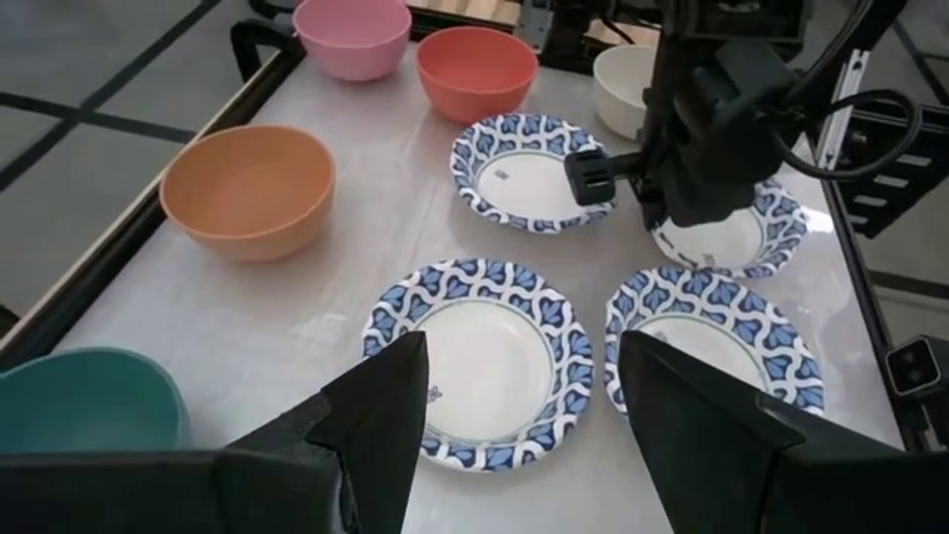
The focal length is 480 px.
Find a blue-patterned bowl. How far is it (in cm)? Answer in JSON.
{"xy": [509, 390], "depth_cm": 41.0}
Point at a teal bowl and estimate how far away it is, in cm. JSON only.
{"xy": [91, 399], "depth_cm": 34.2}
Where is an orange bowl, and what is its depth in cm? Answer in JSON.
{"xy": [245, 190], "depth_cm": 49.6}
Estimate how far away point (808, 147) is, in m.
0.668
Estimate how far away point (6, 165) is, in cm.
168.6
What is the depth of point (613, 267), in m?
0.509
